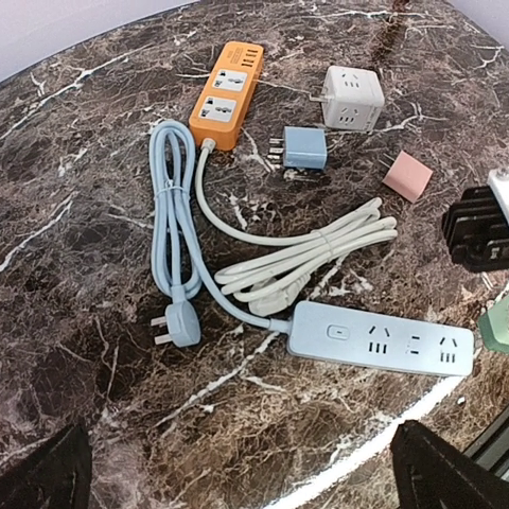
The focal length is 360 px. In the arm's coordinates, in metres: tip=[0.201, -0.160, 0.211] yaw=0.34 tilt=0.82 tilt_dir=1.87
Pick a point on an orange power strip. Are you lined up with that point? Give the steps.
Orange power strip: at (222, 106)
Going straight down, the gripper lands at: (234, 418)
Offset right in the image ≈ -0.013 m
Offset up in the image ≈ 0.302 m
Image right, in the arm's axes = (cos(yaw), sin(yaw)) = (cos(0.34), sin(0.34)) = (0.943, 0.333)
Image up, in the arm's axes = (-sin(yaw), cos(yaw)) = (-0.333, 0.943)
Move = offset right × image right + offset up × image up = -0.013 × (0.943, 0.333) + 0.302 × (-0.333, 0.943) = (-0.113, 0.280) m
Goal = tip + move = (0.201, -0.160) + (-0.113, 0.280) = (0.088, 0.120) m
Length of the move = √((-0.113)² + 0.280²) = 0.302 m
Lined up (within 0.02 m)? 0.302 ≥ 0.02, so no
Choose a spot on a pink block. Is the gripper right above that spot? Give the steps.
Pink block: at (408, 177)
Going straight down, the gripper lands at: (234, 418)
Offset right in the image ≈ 0.180 m
Offset up in the image ≈ 0.220 m
Image right, in the arm's axes = (cos(yaw), sin(yaw)) = (cos(0.34), sin(0.34)) = (0.943, 0.333)
Image up, in the arm's axes = (-sin(yaw), cos(yaw)) = (-0.333, 0.943)
Move = offset right × image right + offset up × image up = 0.180 × (0.943, 0.333) + 0.220 × (-0.333, 0.943) = (0.096, 0.267) m
Goal = tip + move = (0.201, -0.160) + (0.096, 0.267) = (0.297, 0.107) m
Length of the move = √(0.096² + 0.267²) = 0.284 m
Lined up (within 0.02 m)? 0.284 ≥ 0.02, so no
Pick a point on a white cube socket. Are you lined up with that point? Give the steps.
White cube socket: at (351, 98)
Going straight down, the gripper lands at: (234, 418)
Offset right in the image ≈ 0.123 m
Offset up in the image ≈ 0.299 m
Image right, in the arm's axes = (cos(yaw), sin(yaw)) = (cos(0.34), sin(0.34)) = (0.943, 0.333)
Image up, in the arm's axes = (-sin(yaw), cos(yaw)) = (-0.333, 0.943)
Move = offset right × image right + offset up × image up = 0.123 × (0.943, 0.333) + 0.299 × (-0.333, 0.943) = (0.016, 0.323) m
Goal = tip + move = (0.201, -0.160) + (0.016, 0.323) = (0.217, 0.163) m
Length of the move = √(0.016² + 0.323²) = 0.323 m
Lined up (within 0.02 m)? 0.323 ≥ 0.02, so no
